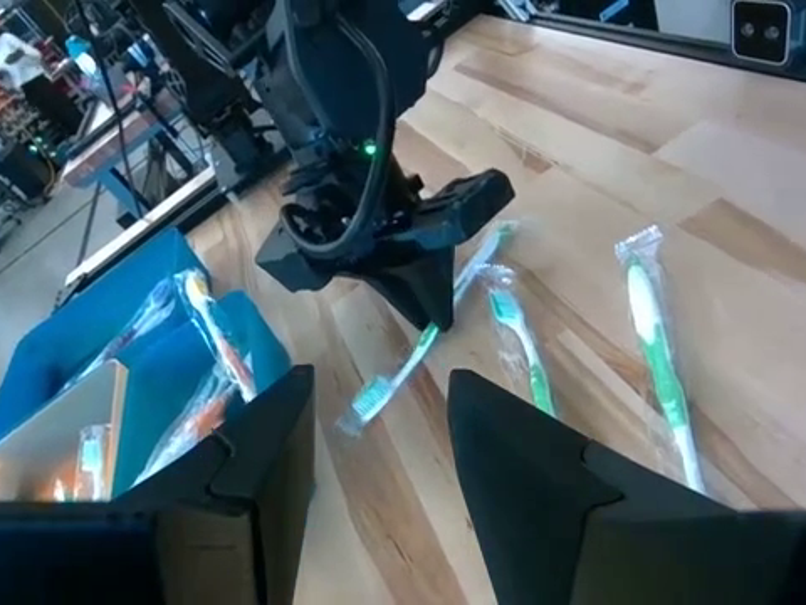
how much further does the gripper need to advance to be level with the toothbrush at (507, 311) 244 millimeters
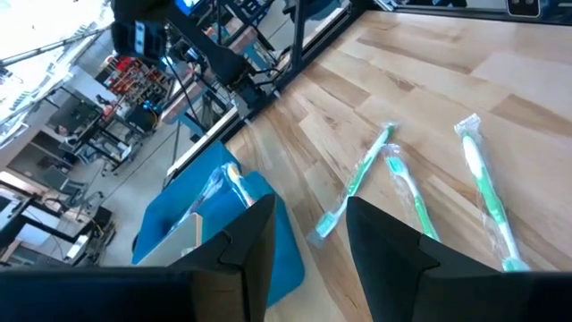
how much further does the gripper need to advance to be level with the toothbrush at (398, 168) 235 millimeters
